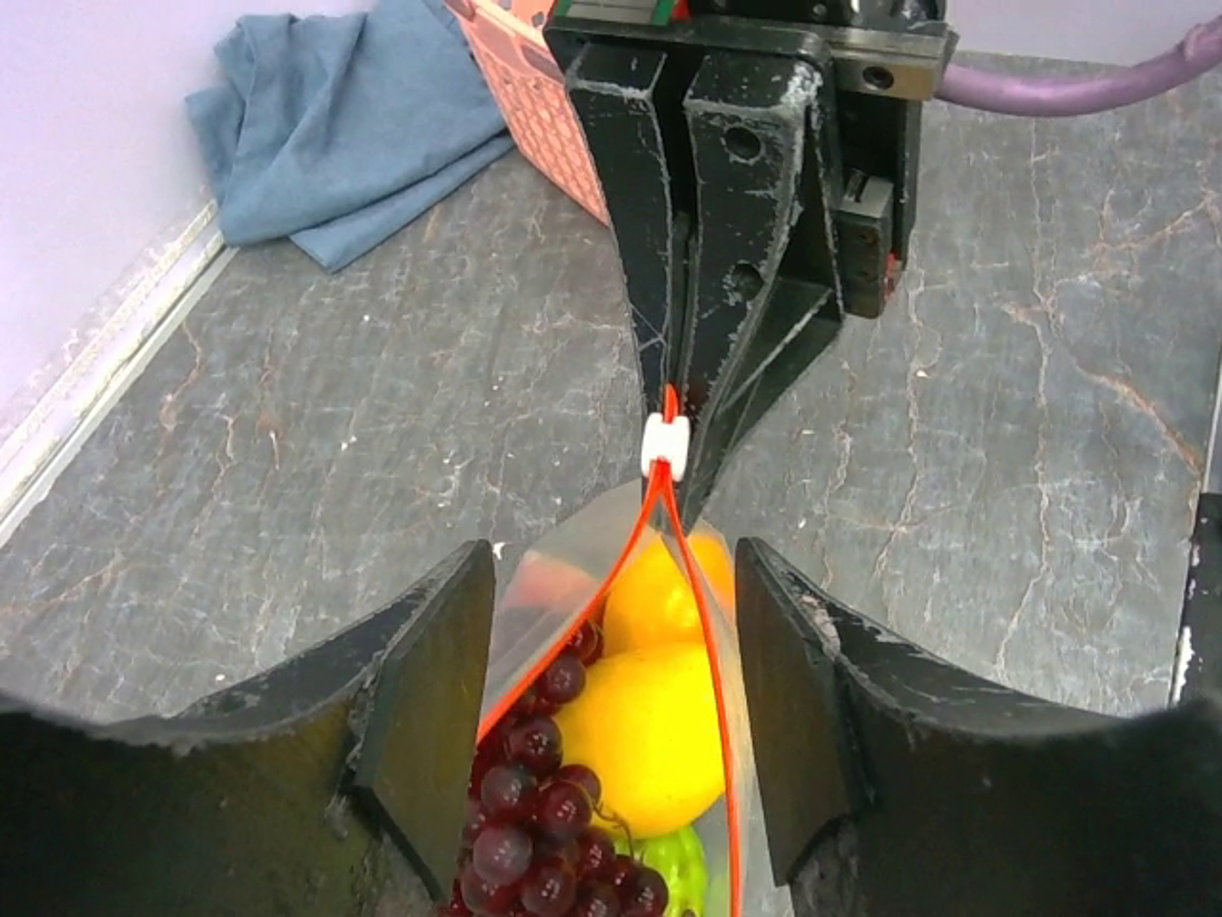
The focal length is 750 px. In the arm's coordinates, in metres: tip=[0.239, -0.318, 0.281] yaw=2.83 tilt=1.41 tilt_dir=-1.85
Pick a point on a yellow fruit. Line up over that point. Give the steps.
Yellow fruit: at (638, 736)
Going straight down, the gripper lands at: (698, 710)
Offset right in the picture ~ -0.022 m
Offset up in the picture ~ -0.009 m
Picture right, in the arm's axes = (cos(yaw), sin(yaw)) = (cos(2.83), sin(2.83)) = (-0.952, 0.307)
Picture up, in the arm's axes = (-sin(yaw), cos(yaw)) = (-0.307, -0.952)
Move = offset right * picture right + offset up * picture up = -0.022 * (-0.952, 0.307) + (-0.009) * (-0.307, -0.952) = (0.024, 0.002) m
New position = tip + move = (0.239, -0.318) + (0.024, 0.002) = (0.263, -0.316) m
Length of the move = sqrt(0.024**2 + 0.002**2) = 0.024 m
Already lined up (within 0.02 m)? 0.024 >= 0.02, so no
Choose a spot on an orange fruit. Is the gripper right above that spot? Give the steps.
Orange fruit: at (659, 591)
Going straight down, the gripper lands at: (698, 710)
Offset right in the picture ~ -0.014 m
Offset up in the picture ~ 0.050 m
Picture right, in the arm's axes = (cos(yaw), sin(yaw)) = (cos(2.83), sin(2.83)) = (-0.952, 0.307)
Picture up, in the arm's axes = (-sin(yaw), cos(yaw)) = (-0.307, -0.952)
Move = offset right * picture right + offset up * picture up = -0.014 * (-0.952, 0.307) + 0.050 * (-0.307, -0.952) = (-0.002, -0.052) m
New position = tip + move = (0.239, -0.318) + (-0.002, -0.052) = (0.237, -0.370) m
Length of the move = sqrt((-0.002)**2 + (-0.052)**2) = 0.052 m
Lined up (within 0.02 m)? 0.052 >= 0.02, so no
